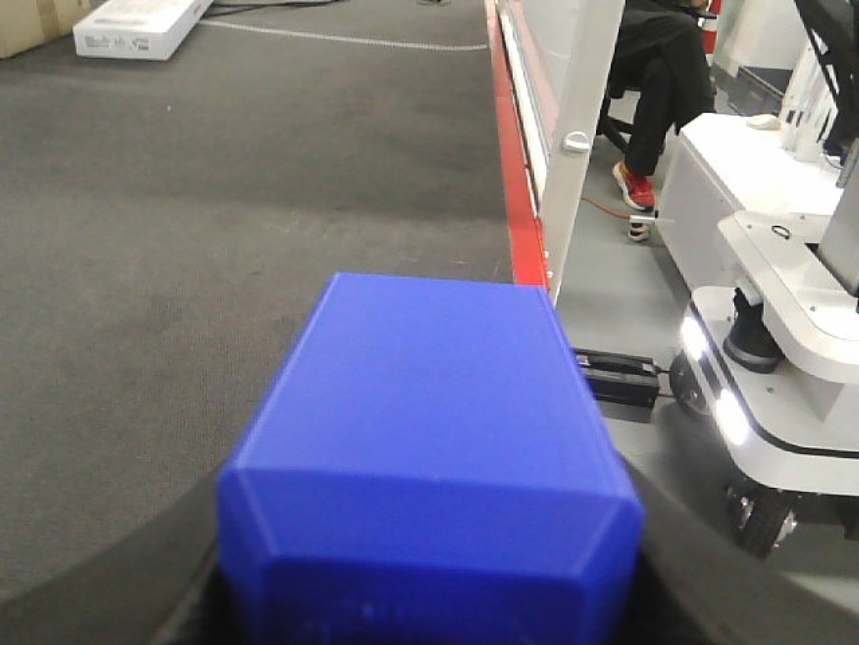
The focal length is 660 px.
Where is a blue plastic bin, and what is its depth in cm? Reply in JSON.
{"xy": [430, 430], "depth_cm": 8.4}
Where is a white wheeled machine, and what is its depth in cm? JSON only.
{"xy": [785, 351], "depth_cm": 109.0}
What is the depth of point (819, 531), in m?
1.291
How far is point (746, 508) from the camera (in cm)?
125.4
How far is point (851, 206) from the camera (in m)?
1.126
